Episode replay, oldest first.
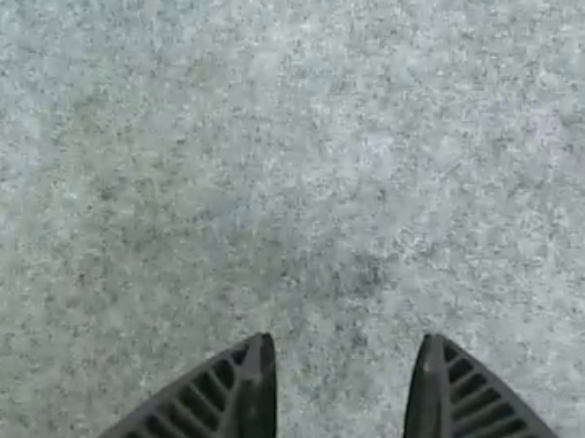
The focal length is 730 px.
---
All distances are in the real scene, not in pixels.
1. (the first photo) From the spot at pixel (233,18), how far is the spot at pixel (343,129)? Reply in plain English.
Straight-line distance, the spot at pixel (233,18) to the spot at pixel (343,129): 4.8 cm.
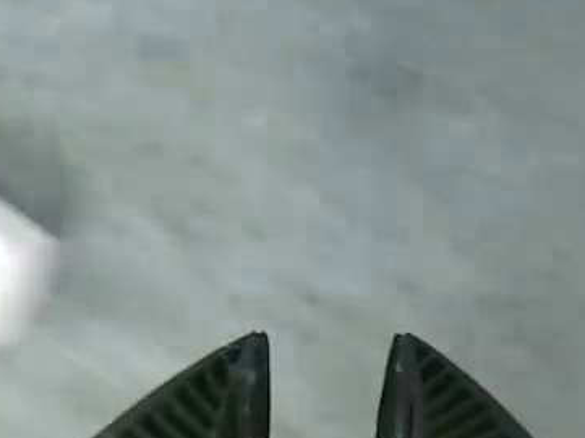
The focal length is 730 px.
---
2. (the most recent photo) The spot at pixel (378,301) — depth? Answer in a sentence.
Measured from the camera, the spot at pixel (378,301) is 19.4 cm away.
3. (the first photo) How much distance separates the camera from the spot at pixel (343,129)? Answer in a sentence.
The spot at pixel (343,129) lies at roughly 21.9 cm from the camera.
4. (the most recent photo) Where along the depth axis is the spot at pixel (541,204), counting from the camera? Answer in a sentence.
From the look of it, the spot at pixel (541,204) is 19.0 cm from the camera.
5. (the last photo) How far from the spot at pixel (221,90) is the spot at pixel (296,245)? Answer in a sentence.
A straight line from the spot at pixel (296,245) to the spot at pixel (221,90) would be 4.4 cm long.
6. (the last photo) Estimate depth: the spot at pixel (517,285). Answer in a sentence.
Along the camera's viewing axis, the spot at pixel (517,285) is 19.3 cm out.
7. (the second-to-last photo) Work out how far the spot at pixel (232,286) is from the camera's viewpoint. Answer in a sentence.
The spot at pixel (232,286) has a depth from the camera of 20.8 cm.
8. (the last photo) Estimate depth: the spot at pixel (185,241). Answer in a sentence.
The photo places the spot at pixel (185,241) at a depth of 19.3 cm.
